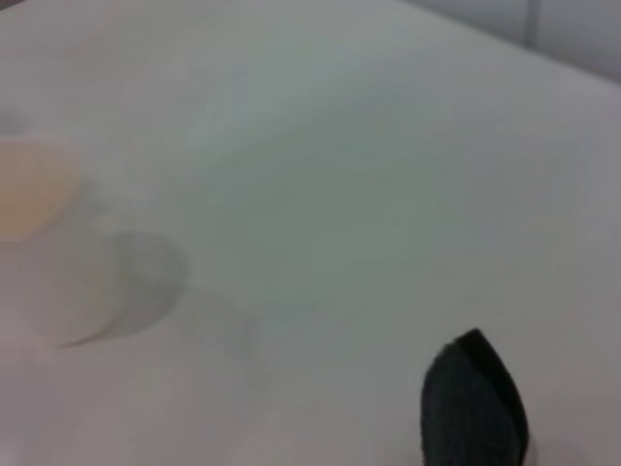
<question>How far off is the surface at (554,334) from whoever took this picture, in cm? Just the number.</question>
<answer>26.7</answer>
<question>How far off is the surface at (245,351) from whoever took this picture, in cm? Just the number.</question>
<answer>27.6</answer>
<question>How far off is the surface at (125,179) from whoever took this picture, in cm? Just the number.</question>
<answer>36.9</answer>
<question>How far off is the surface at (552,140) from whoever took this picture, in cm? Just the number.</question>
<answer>35.5</answer>
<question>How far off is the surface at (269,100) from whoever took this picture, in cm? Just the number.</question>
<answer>41.1</answer>
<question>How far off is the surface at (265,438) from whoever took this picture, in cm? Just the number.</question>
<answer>24.7</answer>
